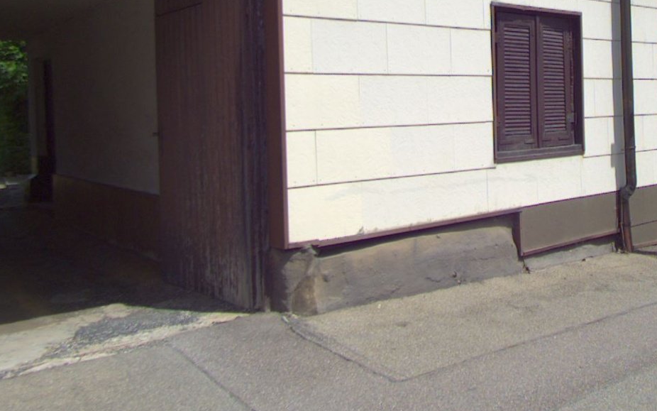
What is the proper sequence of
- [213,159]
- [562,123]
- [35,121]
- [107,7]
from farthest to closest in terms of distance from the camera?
1. [35,121]
2. [107,7]
3. [562,123]
4. [213,159]

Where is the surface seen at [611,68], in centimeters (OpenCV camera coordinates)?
(268, -123, 629)

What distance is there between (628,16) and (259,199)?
397 centimetres

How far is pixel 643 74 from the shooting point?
6.60 meters

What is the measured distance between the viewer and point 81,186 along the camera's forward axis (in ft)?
28.3

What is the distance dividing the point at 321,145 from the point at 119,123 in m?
3.50

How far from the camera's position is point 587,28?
239 inches

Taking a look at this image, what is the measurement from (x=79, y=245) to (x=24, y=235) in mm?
1205

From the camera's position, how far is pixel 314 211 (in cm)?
464

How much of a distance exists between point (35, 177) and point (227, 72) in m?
6.87

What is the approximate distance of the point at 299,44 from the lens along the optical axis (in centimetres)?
449

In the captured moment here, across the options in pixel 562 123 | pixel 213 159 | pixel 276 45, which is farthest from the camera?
pixel 562 123

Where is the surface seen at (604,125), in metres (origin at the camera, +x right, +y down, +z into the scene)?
(2.58, -0.70, 6.29)

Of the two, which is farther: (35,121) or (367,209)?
(35,121)

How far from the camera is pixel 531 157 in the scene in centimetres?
579

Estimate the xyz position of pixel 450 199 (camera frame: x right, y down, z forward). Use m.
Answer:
(0.93, -0.04, 5.31)

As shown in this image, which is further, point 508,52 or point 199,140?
point 508,52

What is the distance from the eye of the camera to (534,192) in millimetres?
5828

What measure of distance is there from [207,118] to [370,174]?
1196 mm

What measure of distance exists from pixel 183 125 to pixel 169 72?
42 cm

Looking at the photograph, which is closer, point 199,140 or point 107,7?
point 199,140

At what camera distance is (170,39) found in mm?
5430

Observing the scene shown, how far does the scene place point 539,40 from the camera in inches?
227
